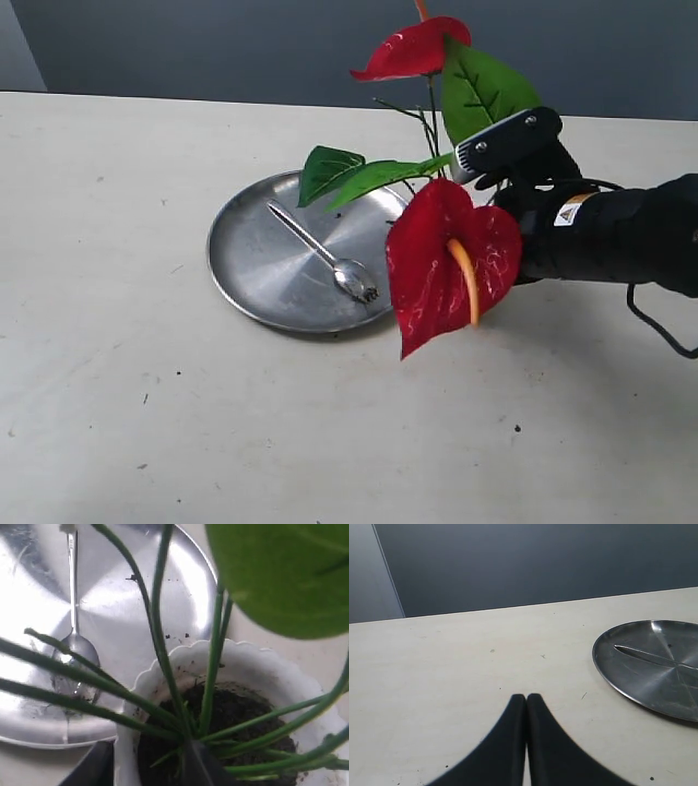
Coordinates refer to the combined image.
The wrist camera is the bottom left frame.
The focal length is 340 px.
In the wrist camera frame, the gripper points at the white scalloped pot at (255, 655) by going up.
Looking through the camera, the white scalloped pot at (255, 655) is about 20 centimeters away.
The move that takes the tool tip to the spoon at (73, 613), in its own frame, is 7 centimeters left, 2 centimeters up and 20 centimeters forward.
